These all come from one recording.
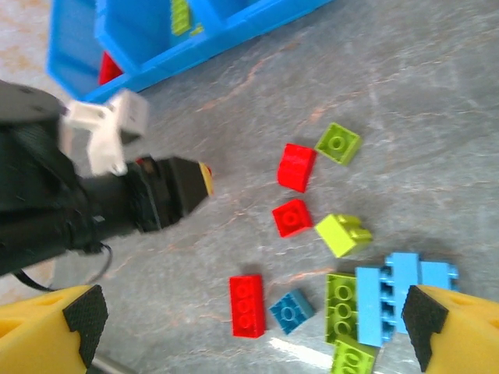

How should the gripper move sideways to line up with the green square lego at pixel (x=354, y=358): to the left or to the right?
Right

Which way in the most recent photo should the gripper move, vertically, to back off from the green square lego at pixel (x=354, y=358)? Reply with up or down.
Up

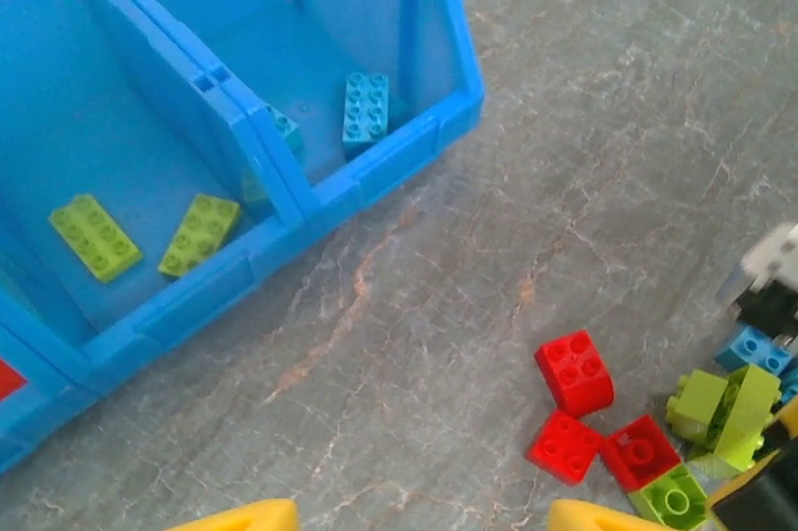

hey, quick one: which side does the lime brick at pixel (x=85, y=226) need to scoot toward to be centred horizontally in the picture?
Right

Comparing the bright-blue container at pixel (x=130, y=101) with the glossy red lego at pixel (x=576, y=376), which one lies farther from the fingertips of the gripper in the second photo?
The bright-blue container

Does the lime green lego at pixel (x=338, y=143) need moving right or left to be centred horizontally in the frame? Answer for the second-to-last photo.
Left

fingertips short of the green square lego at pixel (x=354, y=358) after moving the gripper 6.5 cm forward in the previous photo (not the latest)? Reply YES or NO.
YES

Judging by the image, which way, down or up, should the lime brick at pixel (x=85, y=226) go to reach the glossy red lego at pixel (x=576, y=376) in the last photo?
Down

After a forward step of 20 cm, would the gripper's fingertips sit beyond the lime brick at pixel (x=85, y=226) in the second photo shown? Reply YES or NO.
NO

